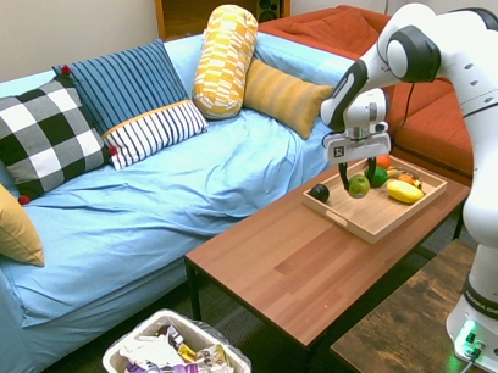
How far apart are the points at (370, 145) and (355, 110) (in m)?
0.208
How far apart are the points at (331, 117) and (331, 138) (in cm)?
16.2
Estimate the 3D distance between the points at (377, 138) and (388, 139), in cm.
3.2
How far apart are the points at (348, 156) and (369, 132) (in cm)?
9.3
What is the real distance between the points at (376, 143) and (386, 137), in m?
0.033
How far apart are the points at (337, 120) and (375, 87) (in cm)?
15.3
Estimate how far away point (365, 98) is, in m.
1.245
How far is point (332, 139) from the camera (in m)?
1.392
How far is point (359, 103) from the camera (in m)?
1.238
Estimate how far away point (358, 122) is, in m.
1.253
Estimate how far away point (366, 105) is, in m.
1.241
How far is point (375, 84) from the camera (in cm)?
109.4
